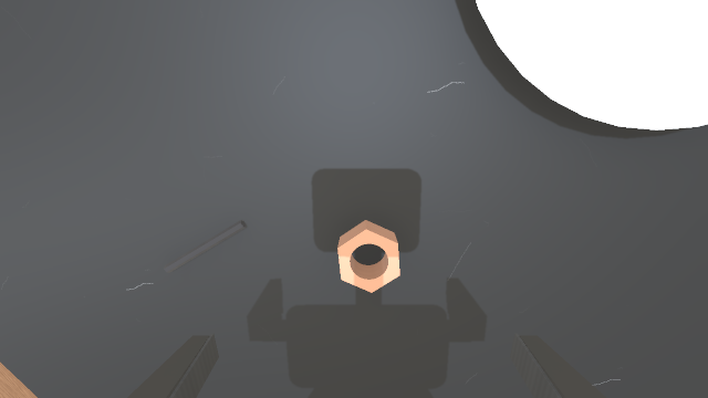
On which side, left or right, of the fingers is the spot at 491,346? right
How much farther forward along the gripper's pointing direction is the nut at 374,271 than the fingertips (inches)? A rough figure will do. 3 inches
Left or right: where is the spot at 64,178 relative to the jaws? left
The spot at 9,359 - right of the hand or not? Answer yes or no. no
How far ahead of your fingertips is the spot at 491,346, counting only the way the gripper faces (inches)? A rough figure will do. 3 inches
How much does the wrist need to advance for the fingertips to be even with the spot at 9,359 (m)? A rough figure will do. 0.07 metres
